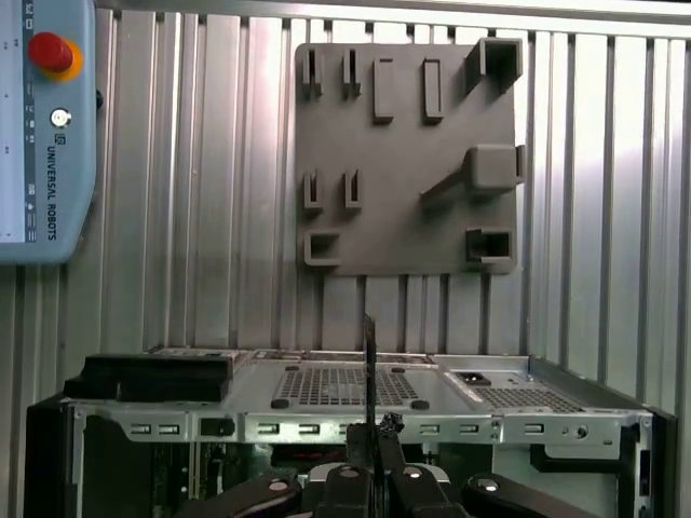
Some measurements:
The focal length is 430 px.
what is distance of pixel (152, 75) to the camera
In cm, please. 39.5 centimeters.
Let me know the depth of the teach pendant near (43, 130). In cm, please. 35.6 centimeters.
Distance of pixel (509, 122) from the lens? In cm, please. 40.1 centimeters.
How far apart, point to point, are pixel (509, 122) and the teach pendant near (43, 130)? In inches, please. 16.2 inches.
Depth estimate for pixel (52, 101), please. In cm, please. 35.6 centimeters.
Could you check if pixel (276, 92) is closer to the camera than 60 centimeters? Yes.
